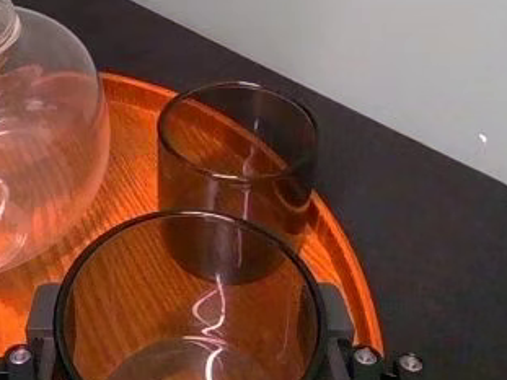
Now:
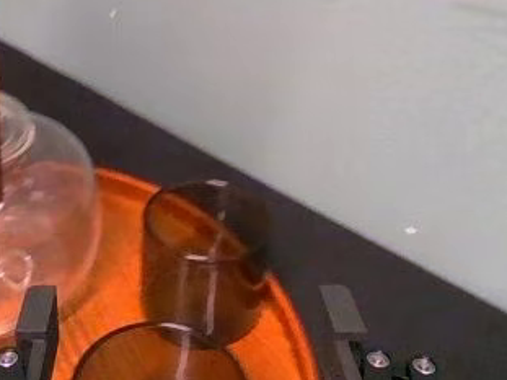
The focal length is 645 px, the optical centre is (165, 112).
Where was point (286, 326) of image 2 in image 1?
[336, 254]
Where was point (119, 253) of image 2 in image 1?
[135, 171]
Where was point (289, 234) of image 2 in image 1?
[335, 144]
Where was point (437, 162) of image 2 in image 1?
out of view
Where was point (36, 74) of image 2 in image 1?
out of view
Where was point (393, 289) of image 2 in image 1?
[463, 207]
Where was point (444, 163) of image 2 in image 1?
out of view
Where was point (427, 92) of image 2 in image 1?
out of view
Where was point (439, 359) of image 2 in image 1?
out of view
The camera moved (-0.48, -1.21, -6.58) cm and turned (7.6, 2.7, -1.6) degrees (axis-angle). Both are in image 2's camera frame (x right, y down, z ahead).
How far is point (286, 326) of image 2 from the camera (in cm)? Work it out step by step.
Match in image 1: (336, 254)
Lens distortion: small
Without the rotation = (336, 254) rotated by (-7.6, -2.7, 1.6) degrees = (305, 349)
Parallax in y = 349 - 326 = 23 px
Pixels from centre = 349 - 112 = 237 px
Depth = (focal length * move down - pixels from centre * move ahead) / parallax = (645 * (-1.21) - 237 * (-6.58)) / 23 = (-780.45 - (-1559.46)) / 23 = 779.01 / 23 = 33.9 cm
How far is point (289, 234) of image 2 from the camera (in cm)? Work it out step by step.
Match in image 1: (335, 144)
Lens distortion: small
Without the rotation = (335, 144) rotated by (-7.6, -2.7, 1.6) degrees = (303, 234)
Parallax in x = 303 - 289 = 14 px
Pixels from centre = 303 - 165 = 138 px
Depth = (focal length * move right - pixels from centre * move ahead) / parallax = (645 * (-0.48) - 138 * (-6.58)) / 14 = (-309.6 - (-908.04)) / 14 = 598.44 / 14 = 42.7 cm
